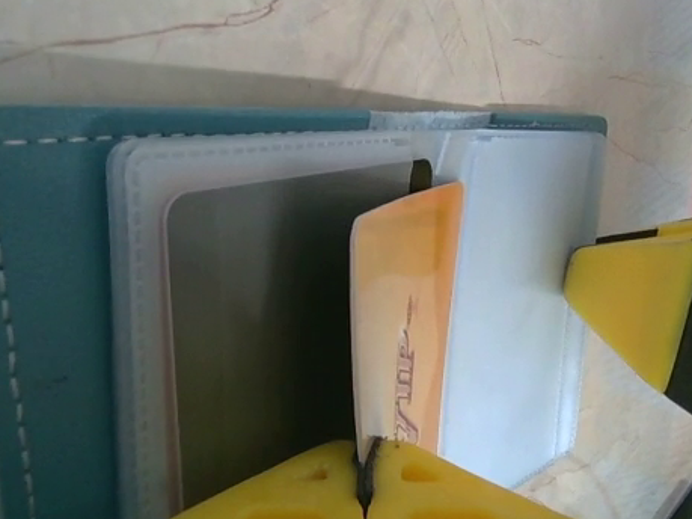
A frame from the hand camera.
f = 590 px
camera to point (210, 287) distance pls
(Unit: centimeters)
8.3 centimeters

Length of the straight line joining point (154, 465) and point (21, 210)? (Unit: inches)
1.5 inches

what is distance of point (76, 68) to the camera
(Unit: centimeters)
6.9 centimeters

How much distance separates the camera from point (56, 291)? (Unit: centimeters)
7.0 centimeters

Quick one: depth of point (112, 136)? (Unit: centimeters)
7.1 centimeters

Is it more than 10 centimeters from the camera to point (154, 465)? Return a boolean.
False

